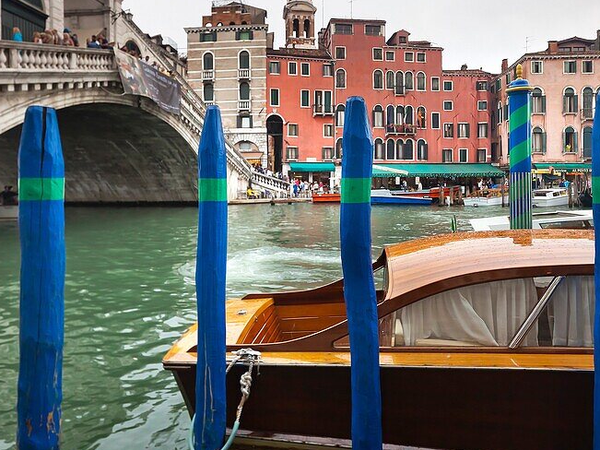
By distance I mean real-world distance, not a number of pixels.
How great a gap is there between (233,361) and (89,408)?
1702 millimetres

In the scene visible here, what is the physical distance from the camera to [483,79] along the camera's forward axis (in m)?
37.2

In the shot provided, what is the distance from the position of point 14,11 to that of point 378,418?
1797cm

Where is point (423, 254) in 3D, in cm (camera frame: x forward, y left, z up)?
(400, -86, -20)

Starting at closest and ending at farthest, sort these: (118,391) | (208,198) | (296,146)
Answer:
1. (208,198)
2. (118,391)
3. (296,146)

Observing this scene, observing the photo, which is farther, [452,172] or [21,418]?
[452,172]

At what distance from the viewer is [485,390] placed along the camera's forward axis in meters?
3.09

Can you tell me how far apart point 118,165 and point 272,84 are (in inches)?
520

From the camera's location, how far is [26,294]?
10.9 ft

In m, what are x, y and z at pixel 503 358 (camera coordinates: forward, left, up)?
(3.12, -1.09, -0.71)

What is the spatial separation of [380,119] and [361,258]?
34.6 meters

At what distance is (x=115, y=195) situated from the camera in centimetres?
2762

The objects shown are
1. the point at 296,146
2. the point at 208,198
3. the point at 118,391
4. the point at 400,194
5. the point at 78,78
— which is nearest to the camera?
the point at 208,198

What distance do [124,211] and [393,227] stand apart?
38.6 feet

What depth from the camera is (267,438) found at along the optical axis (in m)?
3.51

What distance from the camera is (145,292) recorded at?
27.7 ft

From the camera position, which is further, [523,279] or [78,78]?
[78,78]

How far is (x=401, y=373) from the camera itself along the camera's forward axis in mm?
3180

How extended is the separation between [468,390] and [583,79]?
34.8 meters

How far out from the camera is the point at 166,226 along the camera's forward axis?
706 inches

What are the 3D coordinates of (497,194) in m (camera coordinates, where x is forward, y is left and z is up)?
(30.91, -10.69, 1.69)

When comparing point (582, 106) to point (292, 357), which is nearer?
point (292, 357)

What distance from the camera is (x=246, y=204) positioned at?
2642cm
